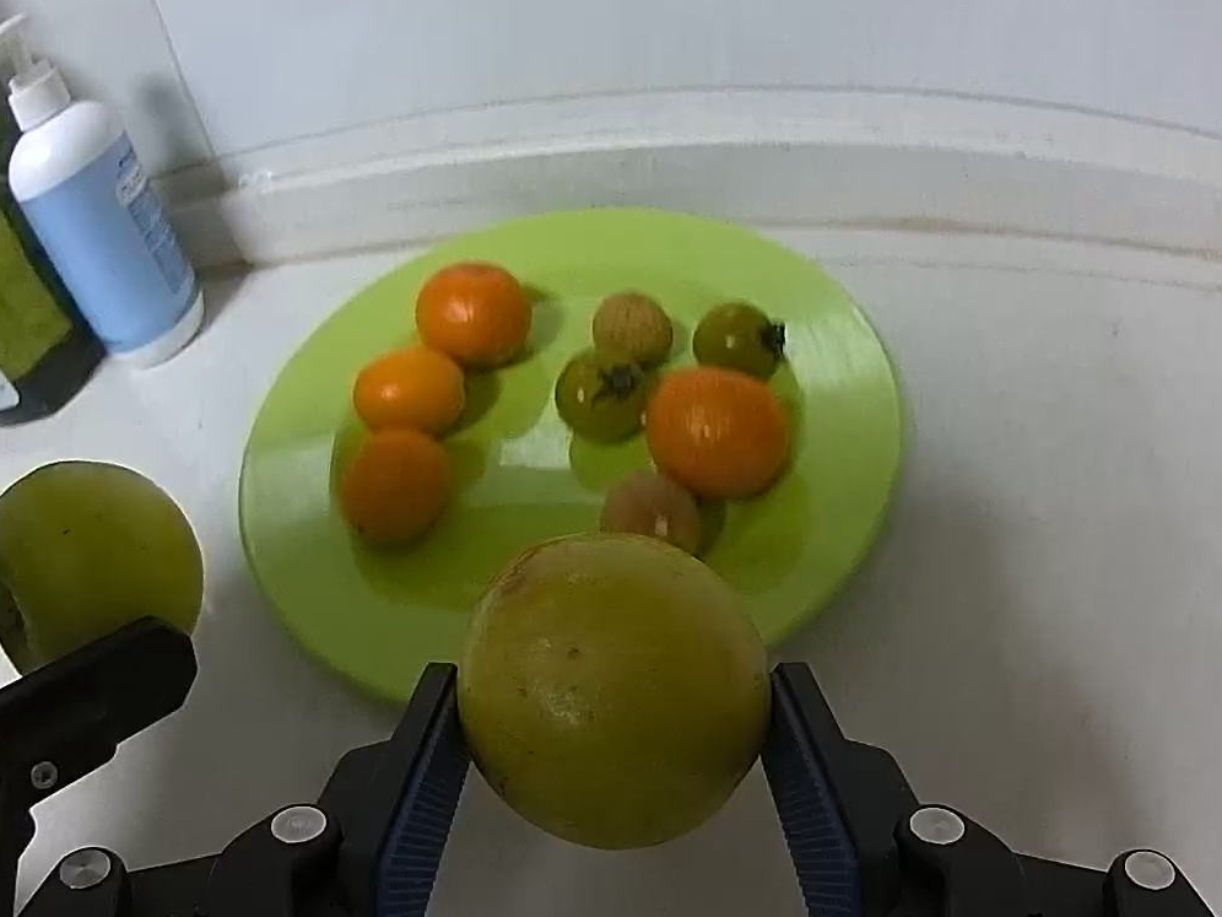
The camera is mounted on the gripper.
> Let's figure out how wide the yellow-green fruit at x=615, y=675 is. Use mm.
About 44 millimetres, judging by the image.
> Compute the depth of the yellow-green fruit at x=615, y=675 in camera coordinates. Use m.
It's 0.095 metres away.
